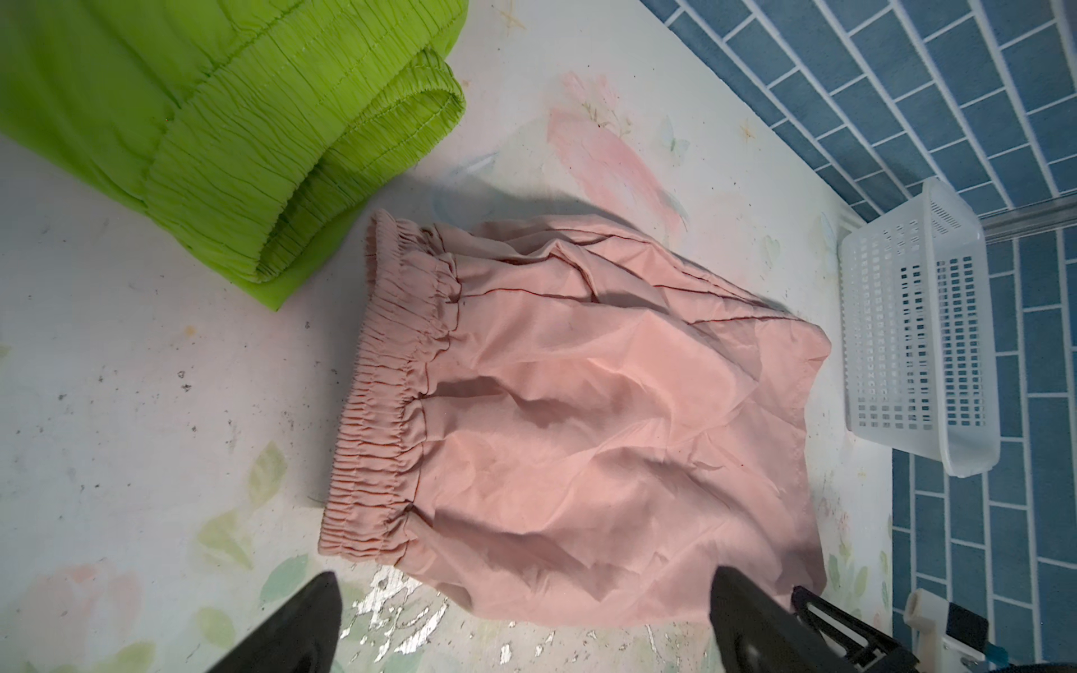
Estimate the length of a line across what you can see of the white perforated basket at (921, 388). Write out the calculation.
Actual size ~ 30.8 cm
Opposite edges: (909, 200), (925, 456)
Apparent size = sqrt((925 - 909)**2 + (456 - 200)**2) = 256 px
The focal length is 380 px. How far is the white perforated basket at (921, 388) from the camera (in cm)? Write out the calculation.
Distance from the camera = focal length * actual size / apparent size = 380 * 30.8 / 256 = 45.7 cm
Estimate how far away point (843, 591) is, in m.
0.534
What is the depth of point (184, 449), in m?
0.188
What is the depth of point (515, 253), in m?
0.254
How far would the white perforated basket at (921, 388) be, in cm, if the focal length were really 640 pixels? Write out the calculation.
Distance from the camera = focal length * actual size / apparent size = 640 * 30.8 / 256 = 77.0 cm
